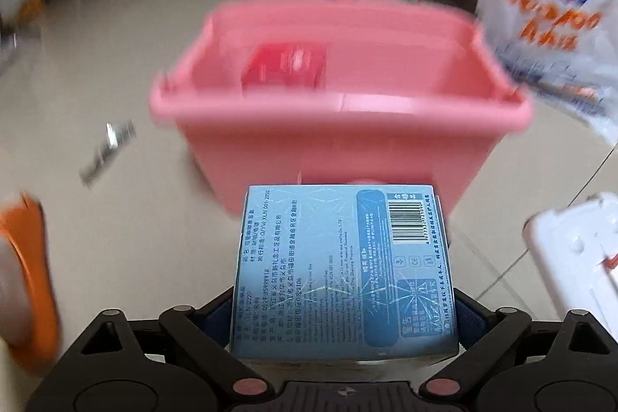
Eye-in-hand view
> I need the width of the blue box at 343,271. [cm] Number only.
8
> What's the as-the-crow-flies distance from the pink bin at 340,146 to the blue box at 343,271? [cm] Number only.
13
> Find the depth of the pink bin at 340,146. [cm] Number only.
23
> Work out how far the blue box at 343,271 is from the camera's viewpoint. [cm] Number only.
12
